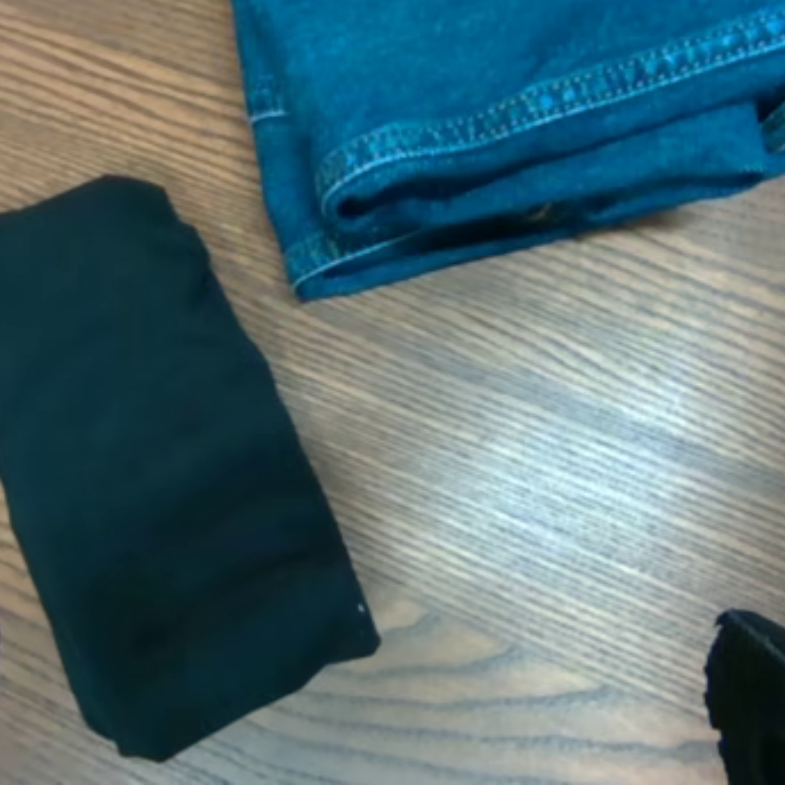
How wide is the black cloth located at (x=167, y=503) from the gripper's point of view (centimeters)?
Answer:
10.0 cm
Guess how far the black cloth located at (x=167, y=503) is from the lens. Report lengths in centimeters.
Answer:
24.0 cm
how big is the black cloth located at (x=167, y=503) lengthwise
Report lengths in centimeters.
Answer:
18.5 cm
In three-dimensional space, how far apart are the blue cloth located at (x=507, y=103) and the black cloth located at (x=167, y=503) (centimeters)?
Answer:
16.2 cm
